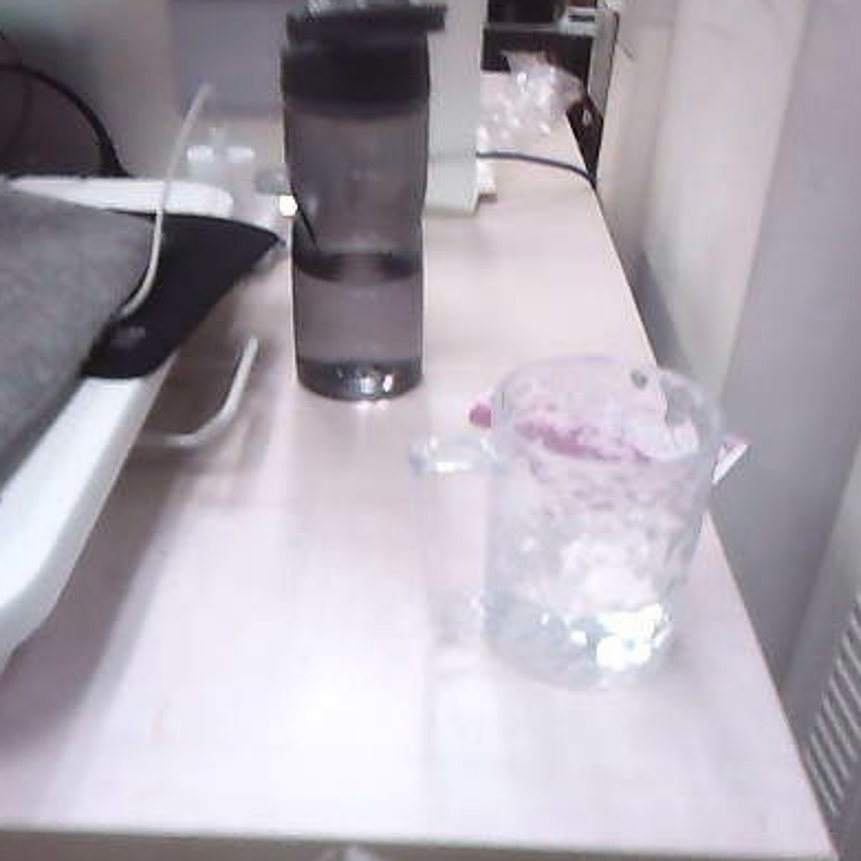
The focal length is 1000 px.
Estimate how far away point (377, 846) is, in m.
0.307
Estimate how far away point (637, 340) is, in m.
0.611
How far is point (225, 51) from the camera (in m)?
0.739
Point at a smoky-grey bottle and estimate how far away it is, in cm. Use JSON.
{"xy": [357, 47], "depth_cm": 44.2}
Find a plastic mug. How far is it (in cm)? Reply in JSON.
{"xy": [578, 485], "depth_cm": 30.8}
